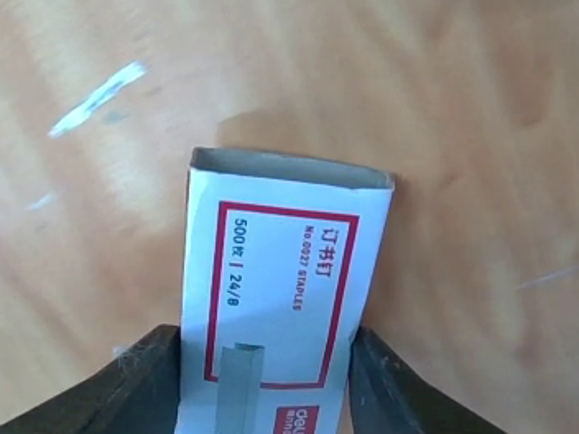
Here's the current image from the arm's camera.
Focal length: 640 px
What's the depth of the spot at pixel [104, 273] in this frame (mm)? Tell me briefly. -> Estimated at 156 mm.
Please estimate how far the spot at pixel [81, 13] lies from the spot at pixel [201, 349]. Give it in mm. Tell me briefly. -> Around 74 mm, point to point.
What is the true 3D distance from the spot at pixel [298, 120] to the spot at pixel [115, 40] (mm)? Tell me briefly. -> Straight line: 40 mm.
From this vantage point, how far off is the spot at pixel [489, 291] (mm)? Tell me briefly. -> Maybe 137 mm.
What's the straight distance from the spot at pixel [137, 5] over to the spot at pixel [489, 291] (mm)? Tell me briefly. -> 93 mm
